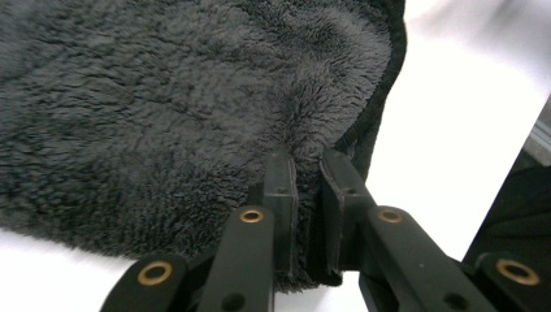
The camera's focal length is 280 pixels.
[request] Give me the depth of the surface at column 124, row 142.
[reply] 9.4cm.
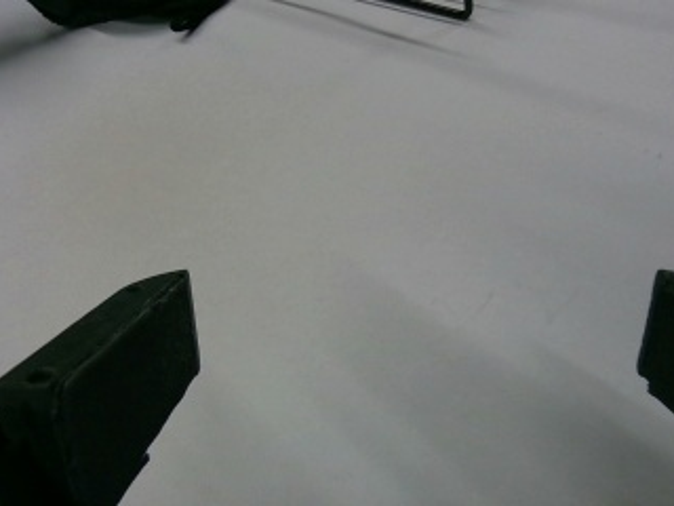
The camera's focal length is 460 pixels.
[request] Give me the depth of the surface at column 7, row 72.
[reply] 35.2cm.
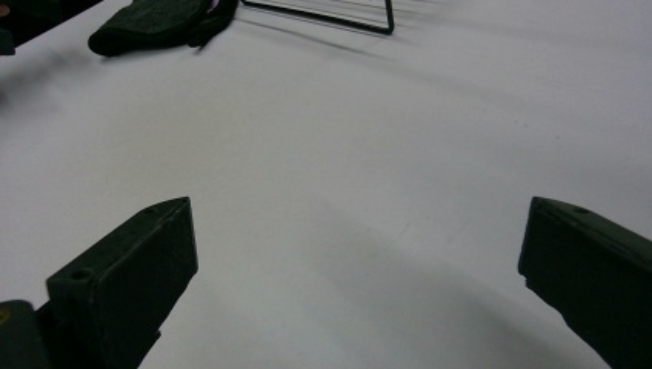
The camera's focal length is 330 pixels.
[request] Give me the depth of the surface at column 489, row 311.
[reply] 11.9cm.
